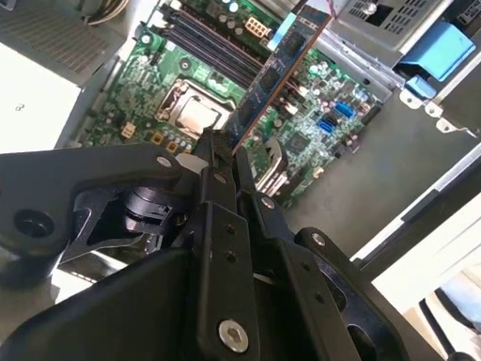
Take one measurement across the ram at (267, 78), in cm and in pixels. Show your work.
Actual size ≈ 5.7 cm
Edges: (230, 132), (318, 9)
Size in the image = √((318 − 230)² + (132 − 9)²) = 151 px
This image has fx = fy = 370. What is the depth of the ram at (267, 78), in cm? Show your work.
Depth = focal length × actual size / size in the image = 370 × 5.7 / 151 = 14.0 cm
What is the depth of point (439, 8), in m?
0.216
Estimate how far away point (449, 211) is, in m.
0.260
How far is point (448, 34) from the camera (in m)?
0.213
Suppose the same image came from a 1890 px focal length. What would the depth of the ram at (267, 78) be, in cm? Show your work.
Depth = focal length × actual size / size in the image = 1890 × 5.7 / 151 = 71.3 cm
